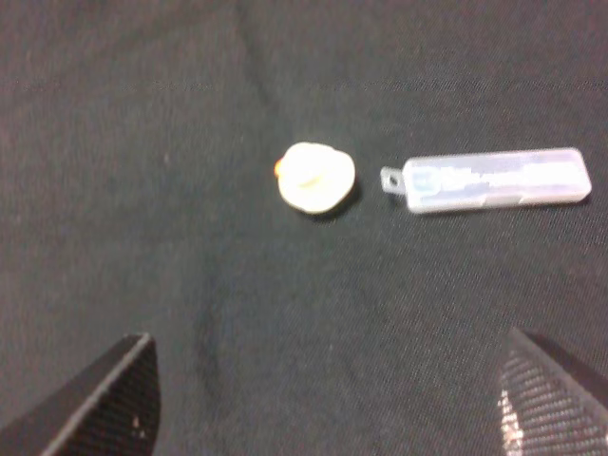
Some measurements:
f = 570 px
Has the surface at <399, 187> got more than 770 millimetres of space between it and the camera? no
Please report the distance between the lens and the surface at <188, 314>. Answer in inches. Its depth is about 13.8 inches.
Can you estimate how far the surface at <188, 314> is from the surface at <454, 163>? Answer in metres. Just about 0.201 metres.
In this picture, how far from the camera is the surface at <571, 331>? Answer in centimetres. I'd say 36.3 centimetres.
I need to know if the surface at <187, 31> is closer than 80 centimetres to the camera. yes
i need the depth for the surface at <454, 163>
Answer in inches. The surface at <454, 163> sits about 15.4 inches away.
